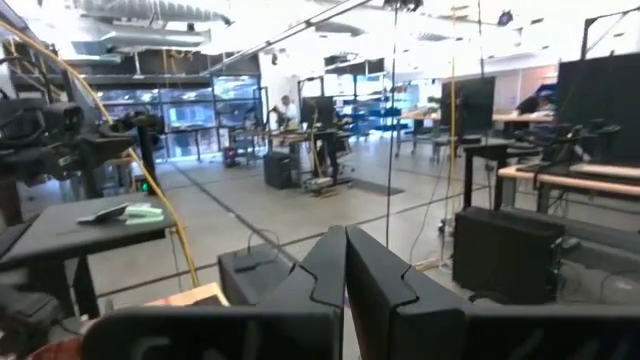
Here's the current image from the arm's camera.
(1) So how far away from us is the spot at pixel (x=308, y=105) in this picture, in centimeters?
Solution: 464.1 cm.
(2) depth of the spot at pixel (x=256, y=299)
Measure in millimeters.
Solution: 1158 mm.
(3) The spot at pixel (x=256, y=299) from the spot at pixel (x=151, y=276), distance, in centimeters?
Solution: 211.2 cm.
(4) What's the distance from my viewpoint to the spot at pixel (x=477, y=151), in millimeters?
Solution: 2707 mm.
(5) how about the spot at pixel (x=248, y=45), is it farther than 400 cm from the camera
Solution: Yes.
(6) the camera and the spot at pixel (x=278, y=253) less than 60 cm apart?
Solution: No.
